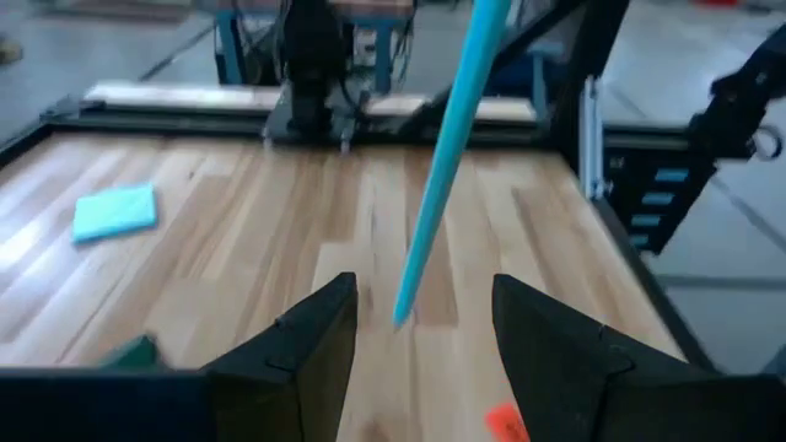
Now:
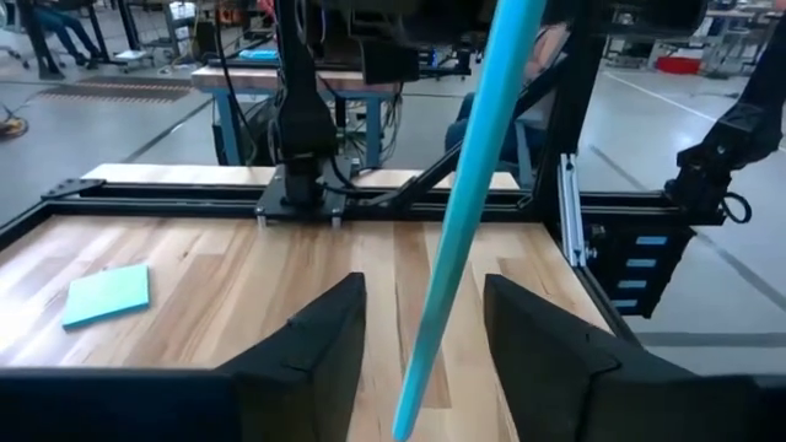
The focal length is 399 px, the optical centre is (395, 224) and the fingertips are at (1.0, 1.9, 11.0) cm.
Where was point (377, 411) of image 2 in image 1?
[385, 328]
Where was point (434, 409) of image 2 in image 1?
[441, 327]
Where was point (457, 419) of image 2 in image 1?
[464, 339]
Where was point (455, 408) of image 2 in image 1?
[461, 328]
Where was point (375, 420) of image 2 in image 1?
[383, 335]
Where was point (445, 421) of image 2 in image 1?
[452, 338]
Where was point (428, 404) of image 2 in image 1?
[434, 315]
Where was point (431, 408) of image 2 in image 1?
[440, 325]
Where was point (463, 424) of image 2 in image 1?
[471, 344]
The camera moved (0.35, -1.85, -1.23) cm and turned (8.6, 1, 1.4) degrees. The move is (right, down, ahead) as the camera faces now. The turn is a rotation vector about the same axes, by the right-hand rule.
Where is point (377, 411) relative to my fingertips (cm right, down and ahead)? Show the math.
Same point in image 1: (385, 328)
Lens distortion: small, but the point shifts too little to triangulate reliably
Estimated depth ~ 33.2 cm
Right of the camera = (x - centre x) * depth / focal length = (377 - 395) * 33.2 / 399 = -1.5 cm
Down from the camera = (y - centre y) * depth / focal length = (411 - 224) * 33.2 / 399 = 15.6 cm
From the fingertips = (right, down, depth) - fingertips = (-1.5, 15.6, 33.2) - (1.0, 1.9, 11.0) = (-2.5, 13.7, 22.2) cm
Is that point where the fingertips would close? no
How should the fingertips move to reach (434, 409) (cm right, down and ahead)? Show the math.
Same point in image 1: (441, 327)
Lens distortion: small
Corrected for the turn = (441, 327) rotated by (-8.6, -1, -1.4) degrees = (440, 393)
Shift in y = 393 - 409 = -16 px
Pixels from centre = 393 - 224 = 169 px
Depth = (focal length * move down - pixels from centre * move ahead) / shift = (399 * (-1.85) - 169 * (-1.23)) / (-16) = (-738.15 - (-207.87)) / (-16) = -530.28 / (-16) = 33.1 cm
Right of the camera = (x - centre x) * depth / focal length = (434 - 395) * 33.1 / 399 = 3.2 cm
Down from the camera = (y - centre y) * depth / focal length = (409 - 224) * 33.1 / 399 = 15.3 cm
From the fingertips = (right, down, depth) - fingertips = (3.2, 15.3, 33.1) - (1.0, 1.9, 11.0) = (2.2, 13.4, 22.1) cm
Is that point where the fingertips would close? no
